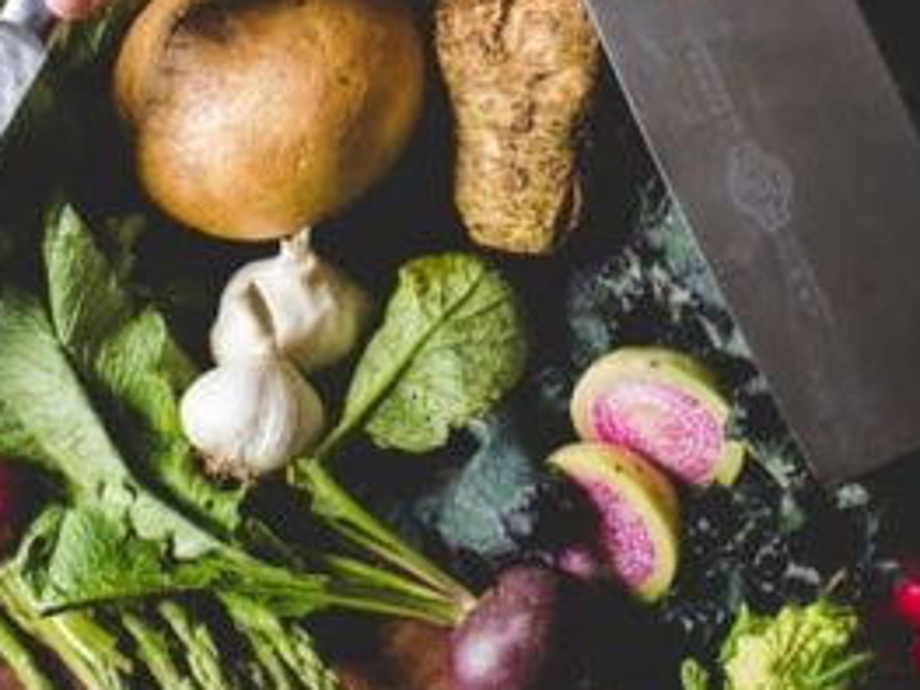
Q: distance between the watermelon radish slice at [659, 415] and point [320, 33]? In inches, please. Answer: About 8.1 in
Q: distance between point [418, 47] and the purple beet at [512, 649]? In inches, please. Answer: About 10.2 in
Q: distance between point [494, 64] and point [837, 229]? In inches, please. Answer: About 6.3 in
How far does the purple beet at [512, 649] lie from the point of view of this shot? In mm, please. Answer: About 1107 mm
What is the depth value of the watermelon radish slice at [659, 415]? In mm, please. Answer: About 1171 mm
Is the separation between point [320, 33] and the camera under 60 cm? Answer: No
